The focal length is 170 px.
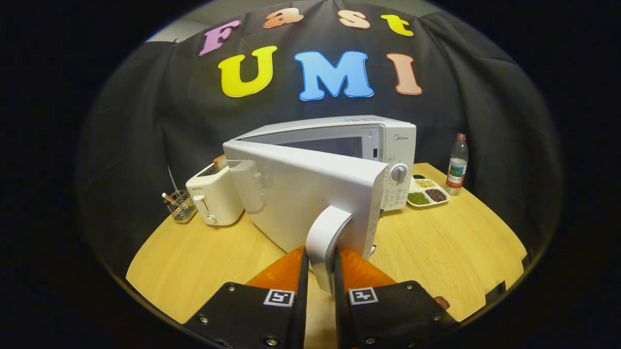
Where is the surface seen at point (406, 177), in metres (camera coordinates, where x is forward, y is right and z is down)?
(0.323, 0.211, 0.005)

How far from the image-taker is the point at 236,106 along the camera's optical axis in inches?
27.07

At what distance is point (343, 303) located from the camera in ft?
0.187

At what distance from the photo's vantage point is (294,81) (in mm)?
646

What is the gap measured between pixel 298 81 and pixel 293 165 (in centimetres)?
69.0

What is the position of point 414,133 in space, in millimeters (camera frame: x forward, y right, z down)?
(276, 203, -96)

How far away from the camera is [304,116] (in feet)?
2.353

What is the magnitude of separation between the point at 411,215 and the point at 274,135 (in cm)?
38.1

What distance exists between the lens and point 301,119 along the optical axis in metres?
0.723

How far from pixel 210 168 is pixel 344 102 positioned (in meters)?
0.630

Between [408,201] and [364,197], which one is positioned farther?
[408,201]

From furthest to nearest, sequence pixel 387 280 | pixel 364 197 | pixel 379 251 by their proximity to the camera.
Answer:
pixel 379 251 → pixel 364 197 → pixel 387 280

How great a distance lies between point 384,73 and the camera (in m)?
0.603

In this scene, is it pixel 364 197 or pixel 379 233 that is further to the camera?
pixel 379 233

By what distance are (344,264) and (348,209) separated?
48 mm

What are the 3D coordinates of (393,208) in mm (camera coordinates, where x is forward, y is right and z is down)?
(361, 201, 93)

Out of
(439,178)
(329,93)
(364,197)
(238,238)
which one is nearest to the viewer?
(364,197)

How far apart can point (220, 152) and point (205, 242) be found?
0.573 meters

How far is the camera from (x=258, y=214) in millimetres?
303

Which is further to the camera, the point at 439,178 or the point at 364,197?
the point at 439,178

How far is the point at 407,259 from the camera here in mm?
230

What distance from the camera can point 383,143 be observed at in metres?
0.294

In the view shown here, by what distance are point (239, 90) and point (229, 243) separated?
0.745 meters
